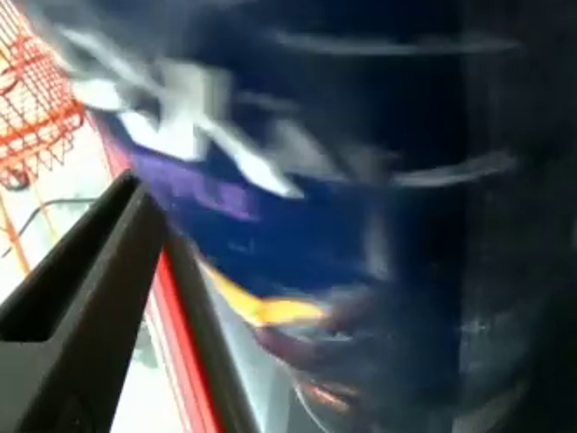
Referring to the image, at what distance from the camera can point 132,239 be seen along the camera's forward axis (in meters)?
0.102

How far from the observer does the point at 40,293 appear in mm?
91

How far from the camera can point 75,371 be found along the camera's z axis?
3.29 inches

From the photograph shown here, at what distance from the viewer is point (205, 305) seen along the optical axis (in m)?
0.188

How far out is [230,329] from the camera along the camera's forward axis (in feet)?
0.600

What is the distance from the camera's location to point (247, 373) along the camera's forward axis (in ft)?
0.574

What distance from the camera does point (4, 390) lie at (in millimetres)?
75

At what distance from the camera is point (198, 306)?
188 millimetres
